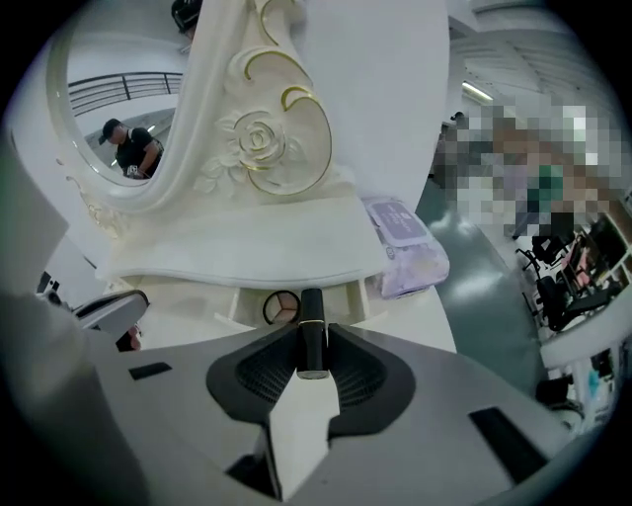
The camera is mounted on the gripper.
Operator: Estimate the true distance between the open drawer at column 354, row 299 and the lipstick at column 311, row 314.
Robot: Around 0.071 m, point to point.
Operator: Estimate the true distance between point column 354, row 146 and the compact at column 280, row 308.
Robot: Around 0.237 m, point to point.
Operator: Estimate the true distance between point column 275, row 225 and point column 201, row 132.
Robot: Around 0.152 m, point to point.
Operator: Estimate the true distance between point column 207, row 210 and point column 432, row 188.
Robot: Around 3.005 m, point to point.
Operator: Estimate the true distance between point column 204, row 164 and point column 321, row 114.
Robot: Around 0.167 m, point to point.
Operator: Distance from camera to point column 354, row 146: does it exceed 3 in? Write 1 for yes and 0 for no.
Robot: 1
